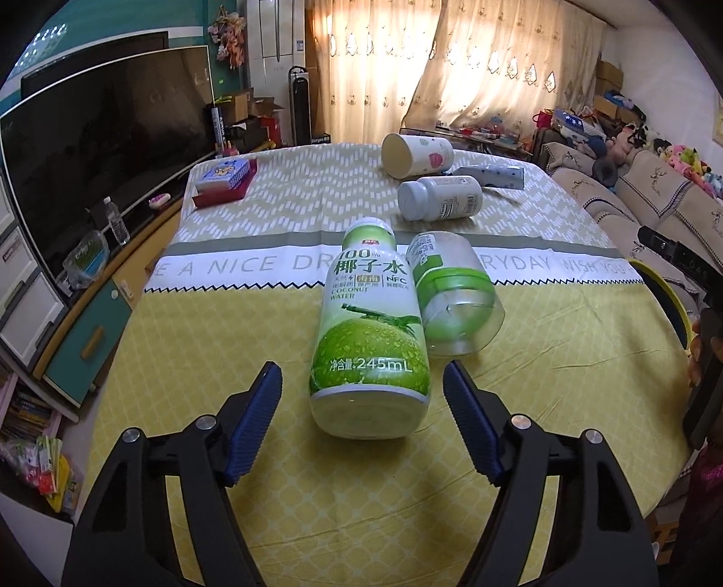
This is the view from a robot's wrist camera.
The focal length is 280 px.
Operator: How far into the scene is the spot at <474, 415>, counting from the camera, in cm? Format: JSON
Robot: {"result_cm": 7.8}
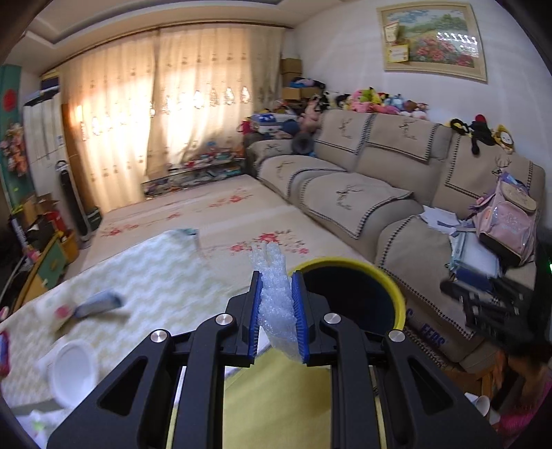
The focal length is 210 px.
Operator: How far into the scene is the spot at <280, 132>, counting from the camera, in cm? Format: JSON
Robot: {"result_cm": 215.3}
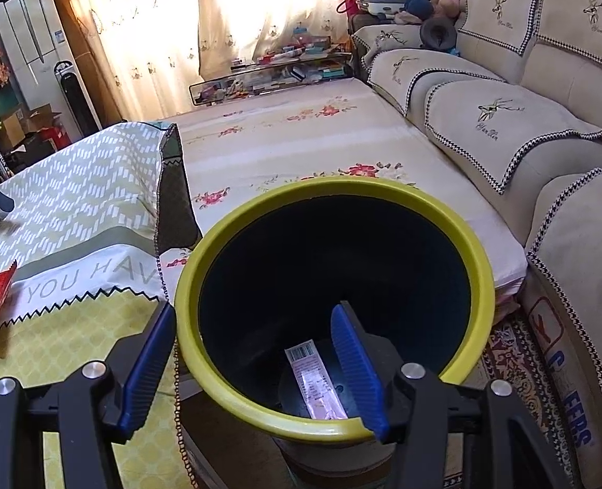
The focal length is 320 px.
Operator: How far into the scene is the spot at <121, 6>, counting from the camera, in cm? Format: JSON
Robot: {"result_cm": 177.7}
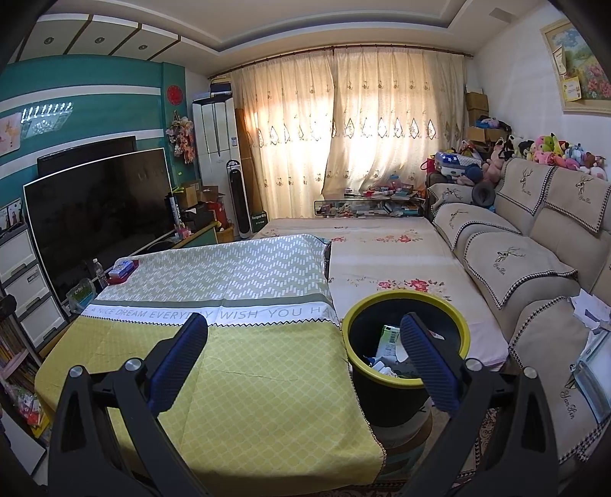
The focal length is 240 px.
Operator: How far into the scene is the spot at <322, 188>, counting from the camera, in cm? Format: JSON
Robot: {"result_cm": 291.5}
